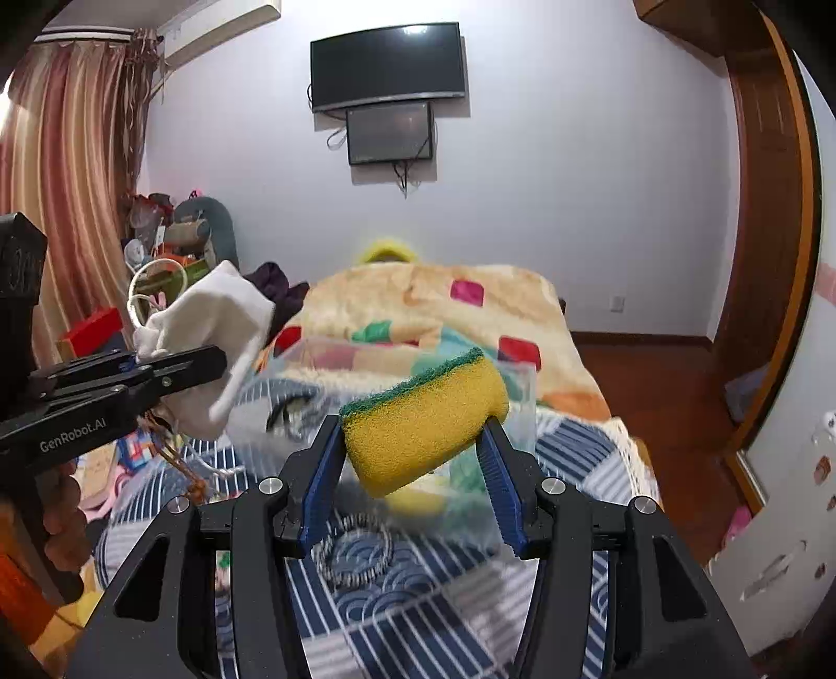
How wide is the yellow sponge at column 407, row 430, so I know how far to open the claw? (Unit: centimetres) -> 3.1
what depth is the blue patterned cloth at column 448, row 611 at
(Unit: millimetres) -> 159
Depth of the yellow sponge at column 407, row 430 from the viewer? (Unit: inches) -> 4.1
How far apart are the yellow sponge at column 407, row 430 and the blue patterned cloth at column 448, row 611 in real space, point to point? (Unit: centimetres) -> 16.0
